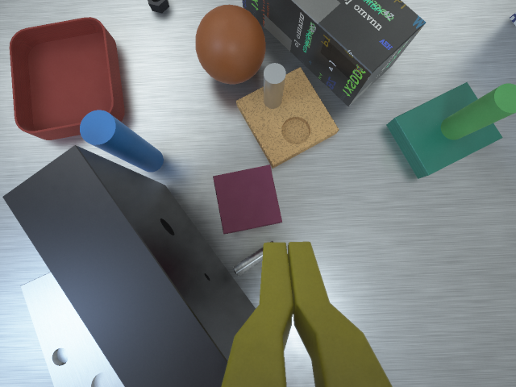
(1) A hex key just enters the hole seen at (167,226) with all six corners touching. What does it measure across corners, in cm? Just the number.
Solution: 1.4
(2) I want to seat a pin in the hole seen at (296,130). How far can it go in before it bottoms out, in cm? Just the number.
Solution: 0.7
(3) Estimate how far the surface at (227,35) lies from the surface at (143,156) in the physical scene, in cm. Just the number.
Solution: 12.1
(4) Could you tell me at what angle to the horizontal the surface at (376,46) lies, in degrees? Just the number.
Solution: 0
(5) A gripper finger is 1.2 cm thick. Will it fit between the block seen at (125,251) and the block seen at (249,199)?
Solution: Yep.
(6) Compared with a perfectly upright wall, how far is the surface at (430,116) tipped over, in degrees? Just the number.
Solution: 90
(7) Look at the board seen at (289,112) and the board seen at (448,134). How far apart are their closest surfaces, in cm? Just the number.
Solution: 5.1
